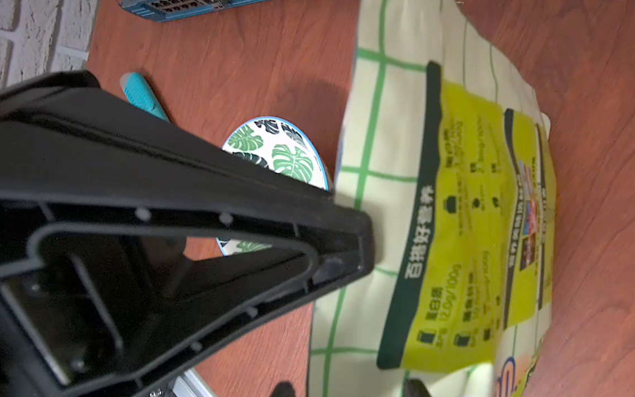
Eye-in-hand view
Question: Distance of the surface at (496, 298) from the lens?
A) 5.0 inches
B) 1.7 inches
C) 2.9 inches
D) 8.5 inches
Answer: A) 5.0 inches

Question: Depth to the surface at (401, 92), please.
A) 3.7 inches
B) 5.4 inches
Answer: A) 3.7 inches

Question: please estimate depth for the surface at (587, 69)
A) 4.9 inches
B) 8.7 inches
C) 15.1 inches
Answer: B) 8.7 inches

Question: How far does the surface at (69, 202) lie from the point of view of this shot?
A) 5.8 inches
B) 0.9 inches
C) 3.1 inches
D) 1.6 inches
Answer: C) 3.1 inches

Question: which one is more distant the surface at (9, 2) or the surface at (24, 366)
A) the surface at (9, 2)
B) the surface at (24, 366)
Answer: A) the surface at (9, 2)

Question: how far apart the surface at (378, 364) and the surface at (401, 92)
A) 5.6 inches
B) 2.6 inches
Answer: B) 2.6 inches

